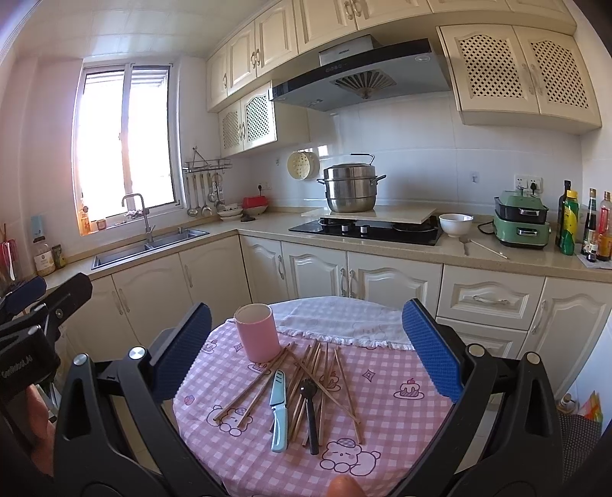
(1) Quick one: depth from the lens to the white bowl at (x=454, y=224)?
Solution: 0.808 metres
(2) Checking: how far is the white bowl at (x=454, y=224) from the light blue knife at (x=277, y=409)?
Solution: 0.869 metres
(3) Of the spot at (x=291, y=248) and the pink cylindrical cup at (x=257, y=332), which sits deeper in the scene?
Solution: the spot at (x=291, y=248)
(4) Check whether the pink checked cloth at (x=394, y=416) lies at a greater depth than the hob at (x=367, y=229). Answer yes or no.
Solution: no
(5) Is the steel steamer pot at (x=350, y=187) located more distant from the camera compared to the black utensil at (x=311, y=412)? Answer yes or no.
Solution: yes
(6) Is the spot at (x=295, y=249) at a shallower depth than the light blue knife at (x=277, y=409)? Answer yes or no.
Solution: no
